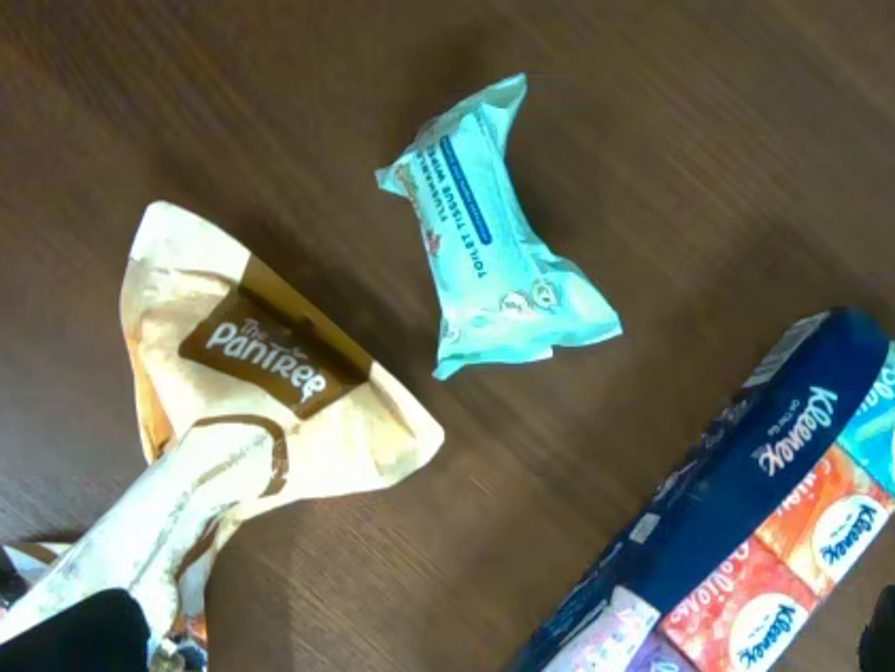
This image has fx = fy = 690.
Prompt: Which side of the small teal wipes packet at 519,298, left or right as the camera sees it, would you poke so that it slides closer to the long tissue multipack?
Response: left

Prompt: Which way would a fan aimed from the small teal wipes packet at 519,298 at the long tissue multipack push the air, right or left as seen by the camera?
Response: right

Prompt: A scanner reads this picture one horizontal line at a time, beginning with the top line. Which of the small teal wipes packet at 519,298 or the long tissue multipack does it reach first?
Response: the small teal wipes packet

